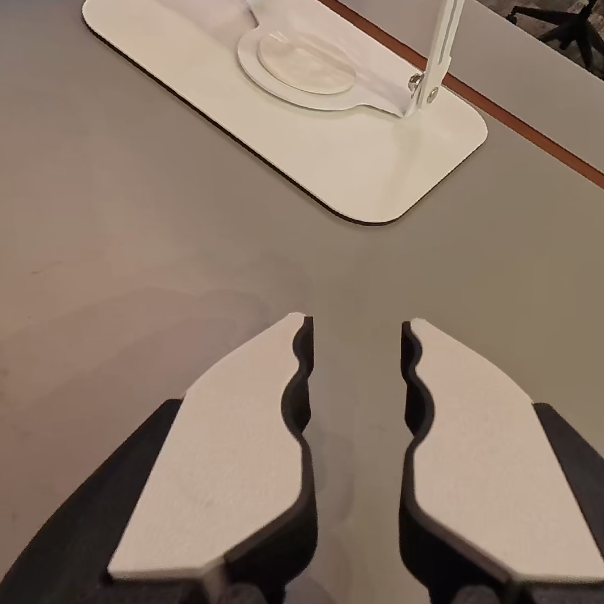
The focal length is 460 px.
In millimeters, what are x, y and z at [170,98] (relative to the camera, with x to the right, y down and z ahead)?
(-68, -108, 276)

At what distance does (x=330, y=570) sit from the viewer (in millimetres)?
145

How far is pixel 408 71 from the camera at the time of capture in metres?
0.344

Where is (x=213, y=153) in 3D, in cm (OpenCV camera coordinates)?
(-4.3, -7.4, 25.6)

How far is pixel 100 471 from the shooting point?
0.081m

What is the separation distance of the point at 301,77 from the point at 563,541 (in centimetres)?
29.1

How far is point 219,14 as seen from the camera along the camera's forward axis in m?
0.330

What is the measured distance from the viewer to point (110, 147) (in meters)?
0.244

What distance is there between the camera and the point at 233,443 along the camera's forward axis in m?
0.084

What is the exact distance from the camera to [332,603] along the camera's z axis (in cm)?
13.9

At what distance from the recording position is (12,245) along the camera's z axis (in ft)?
0.656

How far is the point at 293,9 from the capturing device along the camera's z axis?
35.4cm

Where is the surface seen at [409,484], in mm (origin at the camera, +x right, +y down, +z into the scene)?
(19, 31, 72)

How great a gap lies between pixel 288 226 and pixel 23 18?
0.190m

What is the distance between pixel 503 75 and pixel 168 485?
0.424 metres

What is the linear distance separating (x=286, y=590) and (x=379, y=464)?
55 mm
